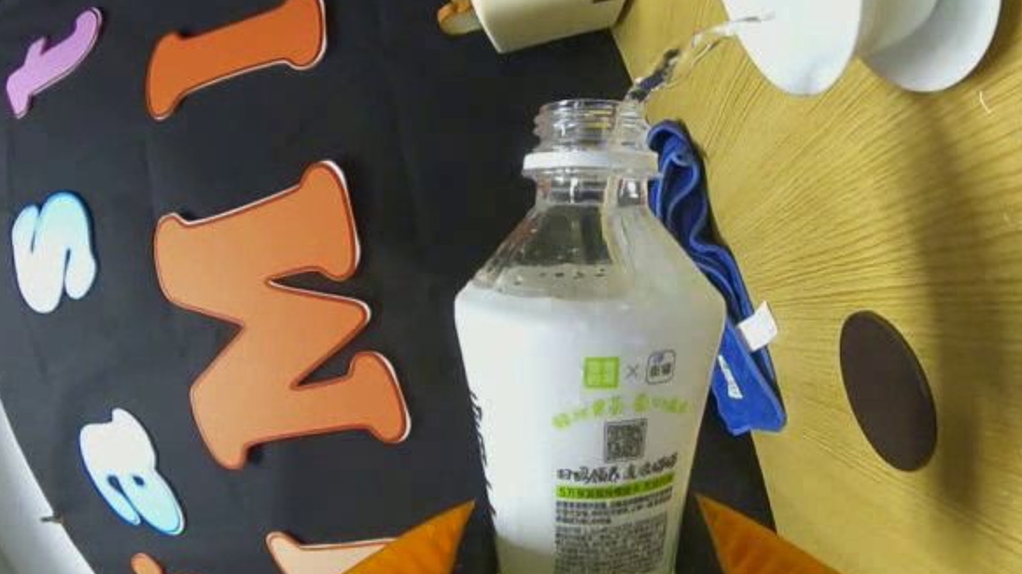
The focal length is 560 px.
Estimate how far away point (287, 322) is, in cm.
58.1
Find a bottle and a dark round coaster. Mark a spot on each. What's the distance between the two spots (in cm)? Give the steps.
Bottle: at (590, 314), depth ~ 9.4 cm
Dark round coaster: at (886, 384), depth ~ 26.3 cm
Difference in the image plane ~ 17.5 cm
Depth difference = 26.3 - 9.4 = 16.9 cm
Straight-line distance = sqrt(difference in the image plane**2 + depth difference**2) = sqrt(17.5**2 + 16.9**2) = 24.3 cm
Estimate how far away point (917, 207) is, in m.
0.198
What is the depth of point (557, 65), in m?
0.633
